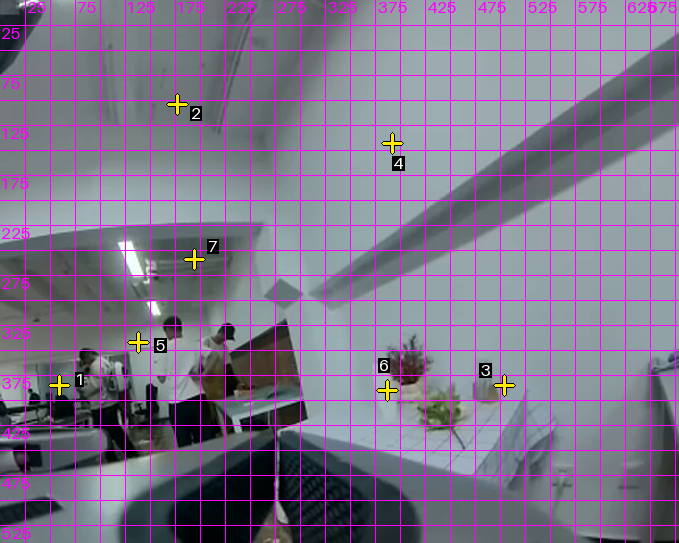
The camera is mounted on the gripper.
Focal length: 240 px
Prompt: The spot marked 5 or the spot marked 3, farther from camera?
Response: The spot marked 5.

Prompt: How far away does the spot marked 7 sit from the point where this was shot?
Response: About 3.2m.

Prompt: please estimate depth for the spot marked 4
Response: About 1.1m.

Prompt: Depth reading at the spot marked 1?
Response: About 2.9m.

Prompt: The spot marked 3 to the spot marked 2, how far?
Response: About 3.0m.

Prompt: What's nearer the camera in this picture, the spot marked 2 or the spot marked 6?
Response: The spot marked 6.

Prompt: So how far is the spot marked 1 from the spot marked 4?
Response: About 7.4m.

